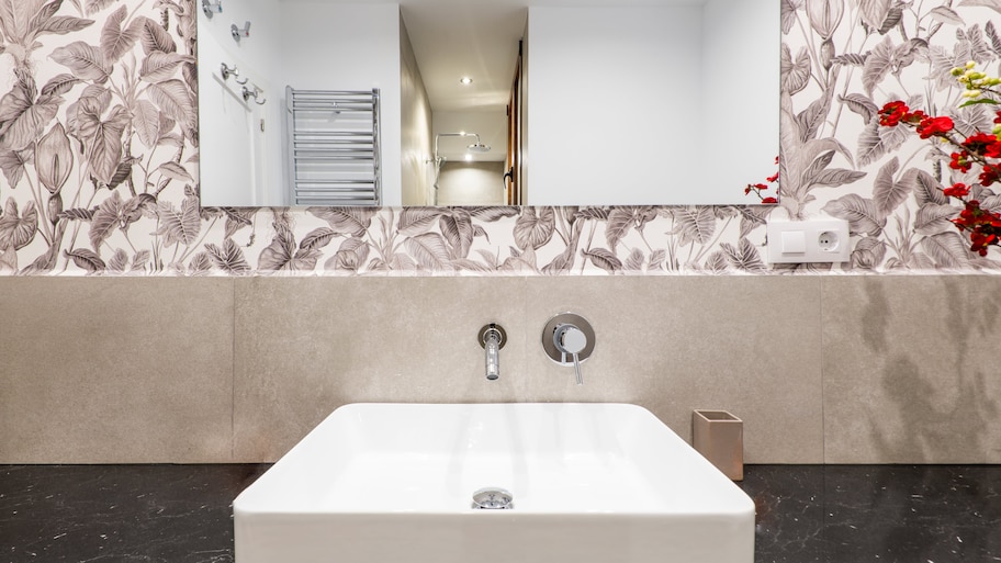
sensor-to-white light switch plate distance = 46.0 in.
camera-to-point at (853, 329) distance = 45.8 in.
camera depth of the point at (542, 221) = 46.9 in.
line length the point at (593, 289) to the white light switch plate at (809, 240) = 16.5 in.
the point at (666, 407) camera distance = 45.5 in.
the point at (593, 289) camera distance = 45.5 in.
